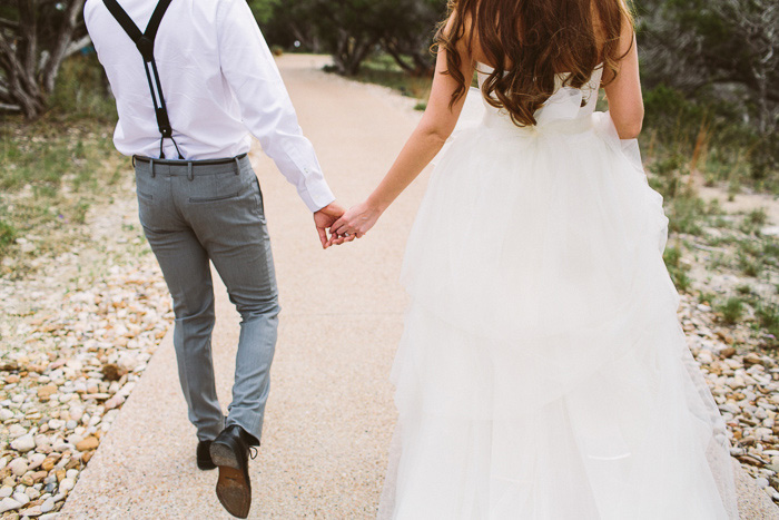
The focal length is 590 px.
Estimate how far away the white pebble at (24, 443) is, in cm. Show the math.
Opposite edges: (10, 447), (34, 438)
True size ≈ 11.6 cm
Size in the image = √((34 − 10)² + (447 − 438)²) = 26 px
Depth = focal length × true size / size in the image = 590 × 11.6 / 26 = 263.2 cm
